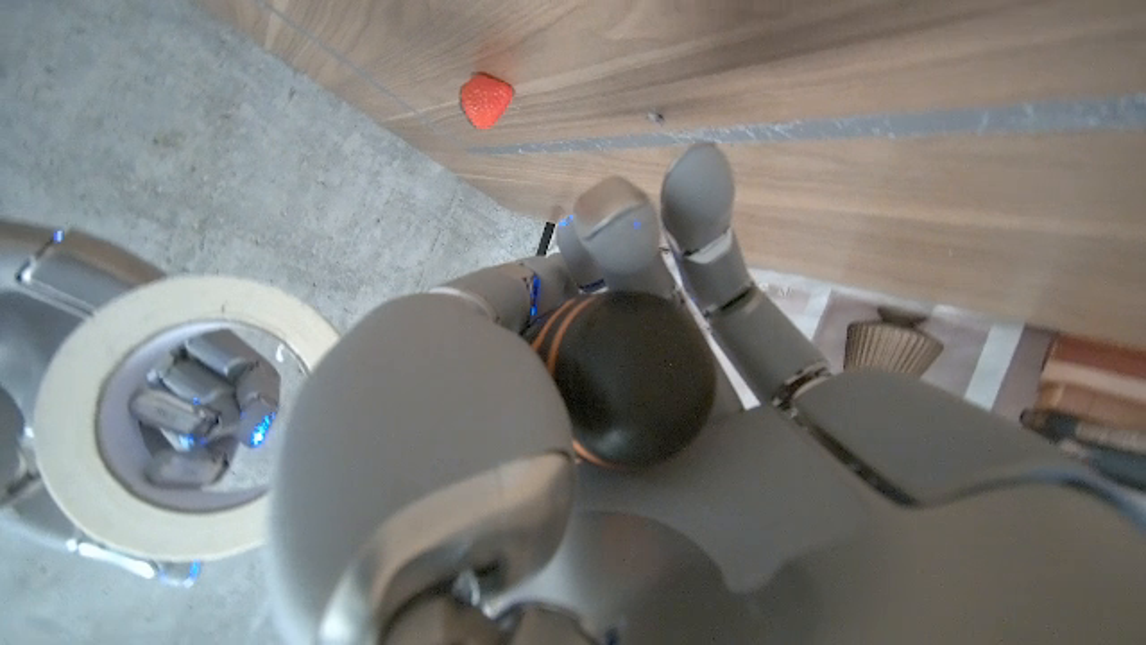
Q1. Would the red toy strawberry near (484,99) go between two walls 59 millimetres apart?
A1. Yes.

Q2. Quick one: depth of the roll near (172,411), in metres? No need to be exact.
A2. From the viewpoint of this photo, the roll near (172,411) is 0.19 metres away.

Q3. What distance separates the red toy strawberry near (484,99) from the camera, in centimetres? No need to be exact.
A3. Relative to the camera, the red toy strawberry near (484,99) sits at a depth of 36 centimetres.

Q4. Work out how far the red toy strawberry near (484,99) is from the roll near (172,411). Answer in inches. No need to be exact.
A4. The segment joining the red toy strawberry near (484,99) and the roll near (172,411) has a length of 12 inches.

